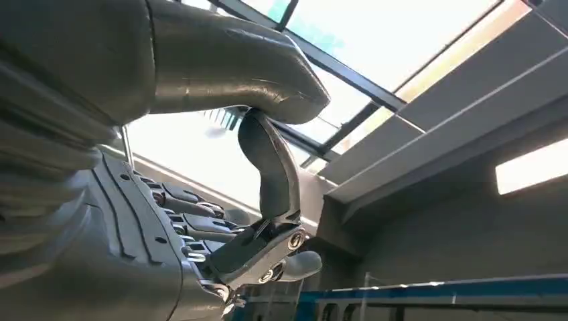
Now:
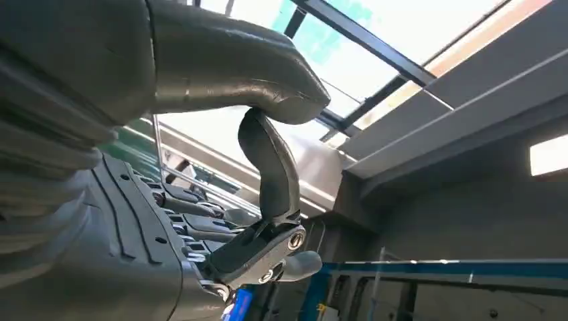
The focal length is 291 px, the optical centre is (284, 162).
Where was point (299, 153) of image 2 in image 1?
hidden
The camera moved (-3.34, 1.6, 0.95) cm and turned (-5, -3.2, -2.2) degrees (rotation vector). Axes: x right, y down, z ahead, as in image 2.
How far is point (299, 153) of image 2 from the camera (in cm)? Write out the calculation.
Match in image 1: hidden, so can't triangulate
Depth by eye: about 296.5 cm
